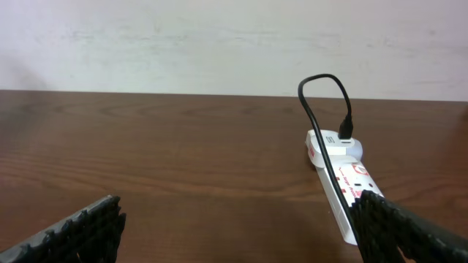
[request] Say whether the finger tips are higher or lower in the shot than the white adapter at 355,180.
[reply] lower
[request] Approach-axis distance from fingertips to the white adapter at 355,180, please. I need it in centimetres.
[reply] 18.5 centimetres
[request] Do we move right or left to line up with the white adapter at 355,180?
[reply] right
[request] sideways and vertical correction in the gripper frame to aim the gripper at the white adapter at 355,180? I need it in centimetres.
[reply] right by 16.1 centimetres, down by 11.7 centimetres
